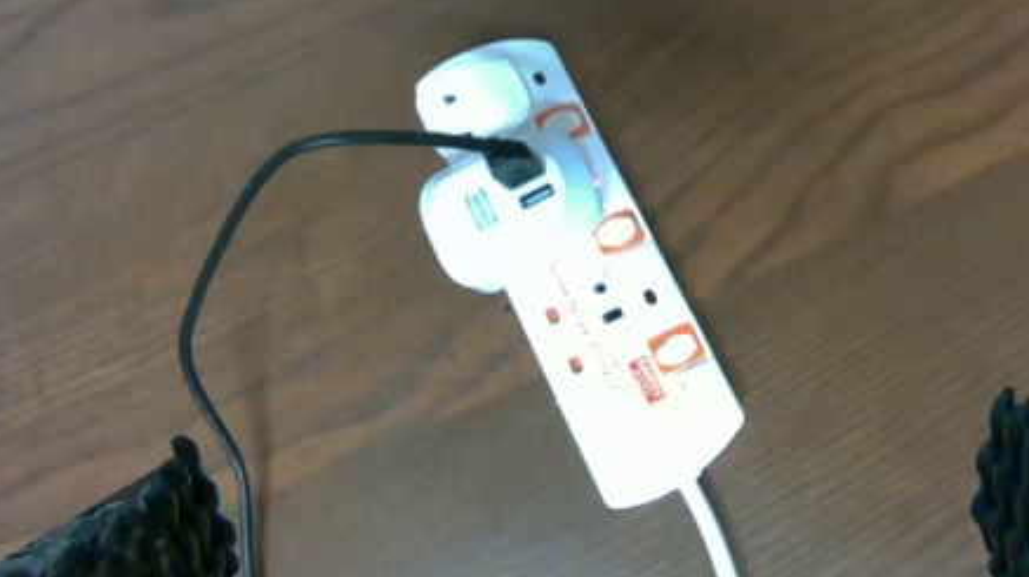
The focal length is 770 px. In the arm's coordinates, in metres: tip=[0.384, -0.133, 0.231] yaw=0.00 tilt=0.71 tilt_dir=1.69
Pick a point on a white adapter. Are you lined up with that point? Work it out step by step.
White adapter: pixel (533, 222)
Spot straight below the gripper: (630, 461)
Gap right in the image: about -0.034 m
Gap up in the image: about 0.088 m
Image right, in the arm's axes = (cos(yaw), sin(yaw)) = (cos(0.00), sin(0.00)) = (1.000, 0.000)
Image up, in the arm's axes = (-sin(yaw), cos(yaw)) = (0.000, 1.000)
Move = gap right * image right + gap up * image up = -0.034 * (1.000, 0.000) + 0.088 * (0.000, 1.000) = (-0.034, 0.088) m
Goal = tip + move = (0.384, -0.133) + (-0.034, 0.088) = (0.350, -0.045) m
Distance to move = sqrt((-0.034)^2 + 0.088^2) = 0.094 m
Lined up (within 0.02 m)? 0.094 >= 0.02, so no
